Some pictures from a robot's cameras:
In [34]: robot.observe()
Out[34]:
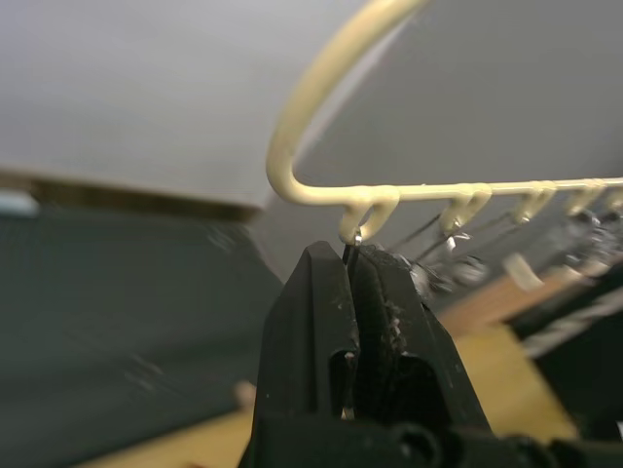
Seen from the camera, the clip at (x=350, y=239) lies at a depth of 93 mm.
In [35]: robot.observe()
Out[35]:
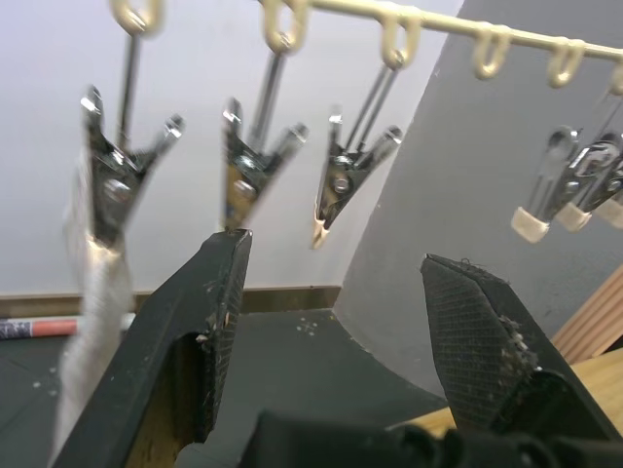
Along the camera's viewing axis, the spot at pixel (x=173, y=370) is 64 mm out.
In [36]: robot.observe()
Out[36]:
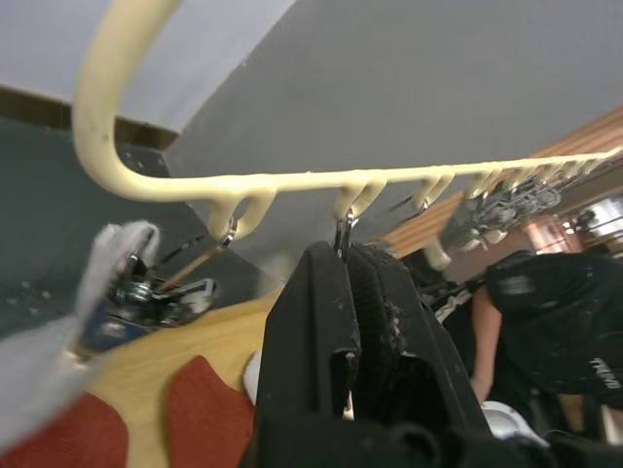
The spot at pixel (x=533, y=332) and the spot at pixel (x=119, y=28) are 1024 mm apart.
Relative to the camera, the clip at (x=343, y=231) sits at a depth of 97 mm.
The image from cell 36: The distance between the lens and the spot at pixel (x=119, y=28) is 68 mm.
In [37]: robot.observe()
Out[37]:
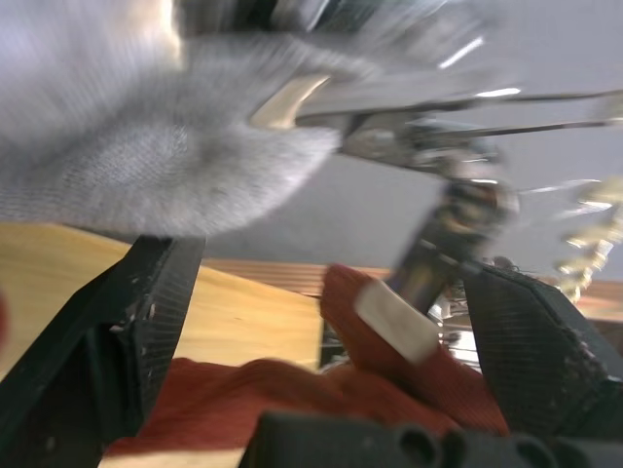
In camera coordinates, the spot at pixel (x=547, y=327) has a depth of 75 mm.
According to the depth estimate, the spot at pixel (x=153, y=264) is 72 mm from the camera.
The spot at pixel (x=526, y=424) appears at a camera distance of 78 mm.
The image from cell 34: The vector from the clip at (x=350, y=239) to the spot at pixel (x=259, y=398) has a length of 44 mm.
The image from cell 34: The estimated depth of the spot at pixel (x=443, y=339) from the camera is 68 mm.
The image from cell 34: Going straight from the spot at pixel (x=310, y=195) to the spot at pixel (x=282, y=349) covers 34 mm.
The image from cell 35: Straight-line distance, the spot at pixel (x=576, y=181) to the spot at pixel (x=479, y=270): 182 mm.
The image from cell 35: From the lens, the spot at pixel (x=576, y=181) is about 222 mm away.
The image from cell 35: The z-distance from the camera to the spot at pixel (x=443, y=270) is 94 mm.
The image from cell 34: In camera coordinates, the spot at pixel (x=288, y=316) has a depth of 70 mm.
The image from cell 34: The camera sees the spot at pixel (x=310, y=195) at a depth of 84 mm.
